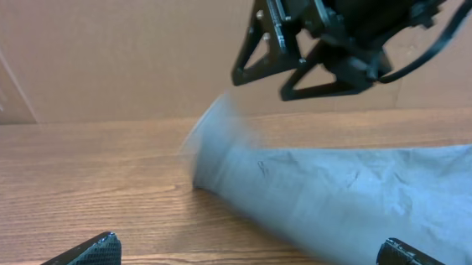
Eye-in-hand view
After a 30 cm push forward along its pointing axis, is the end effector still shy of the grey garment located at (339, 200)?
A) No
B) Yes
A) No
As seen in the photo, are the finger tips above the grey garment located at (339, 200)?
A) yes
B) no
B) no
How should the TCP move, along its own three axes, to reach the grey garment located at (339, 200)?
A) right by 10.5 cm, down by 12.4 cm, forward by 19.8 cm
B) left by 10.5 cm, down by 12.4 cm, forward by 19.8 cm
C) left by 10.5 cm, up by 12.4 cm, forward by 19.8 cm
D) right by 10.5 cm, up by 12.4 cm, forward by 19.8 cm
A) right by 10.5 cm, down by 12.4 cm, forward by 19.8 cm
